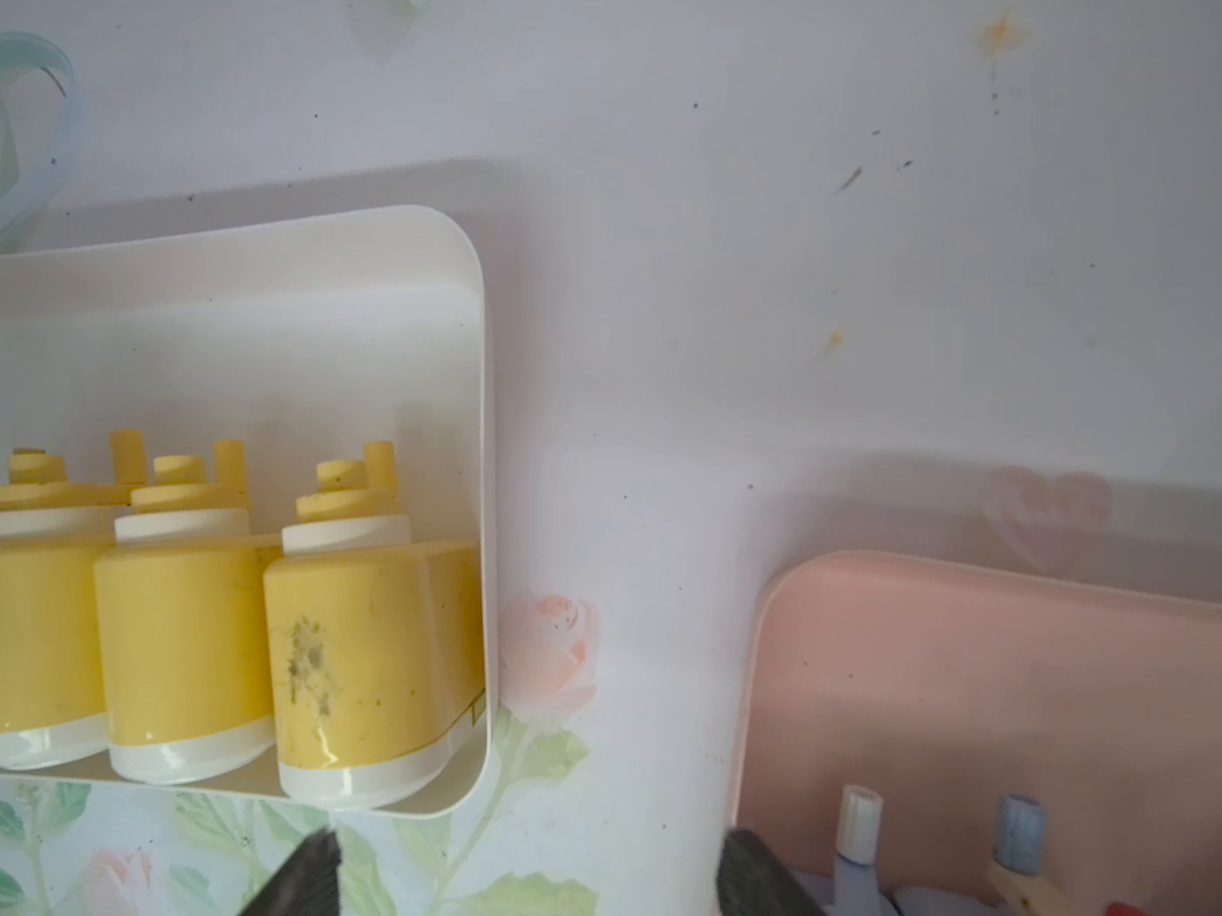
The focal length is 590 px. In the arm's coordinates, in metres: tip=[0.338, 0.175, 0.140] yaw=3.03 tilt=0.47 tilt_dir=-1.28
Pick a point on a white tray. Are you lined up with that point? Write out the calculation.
White tray: pixel (296, 336)
Going straight down, the gripper lands at: (600, 650)
Gap right in the image: about -0.125 m
Gap up in the image: about 0.115 m
Image right, in the arm's axes = (cos(yaw), sin(yaw)) = (cos(3.03), sin(3.03)) = (-0.994, 0.111)
Image up, in the arm's axes = (-sin(yaw), cos(yaw)) = (-0.111, -0.994)
Move = gap right * image right + gap up * image up = -0.125 * (-0.994, 0.111) + 0.115 * (-0.111, -0.994) = (0.111, -0.128) m
Target = tip + move = (0.338, 0.175) + (0.111, -0.128) = (0.449, 0.047) m
Distance to move = sqrt(0.111^2 + (-0.128)^2) = 0.169 m
Lined up (within 0.02 m)? 0.169 >= 0.02, so no
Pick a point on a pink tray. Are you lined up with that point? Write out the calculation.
Pink tray: pixel (1186, 725)
Going straight down, the gripper lands at: (600, 650)
Gap right in the image: about 0.186 m
Gap up in the image: about -0.012 m
Image right, in the arm's axes = (cos(yaw), sin(yaw)) = (cos(3.03), sin(3.03)) = (-0.994, 0.111)
Image up, in the arm's axes = (-sin(yaw), cos(yaw)) = (-0.111, -0.994)
Move = gap right * image right + gap up * image up = 0.186 * (-0.994, 0.111) + (-0.012) * (-0.111, -0.994) = (-0.184, 0.033) m
Target = tip + move = (0.338, 0.175) + (-0.184, 0.033) = (0.154, 0.208) m
Distance to move = sqrt((-0.184)^2 + 0.033^2) = 0.187 m
Lined up (within 0.02 m)? 0.187 >= 0.02, so no
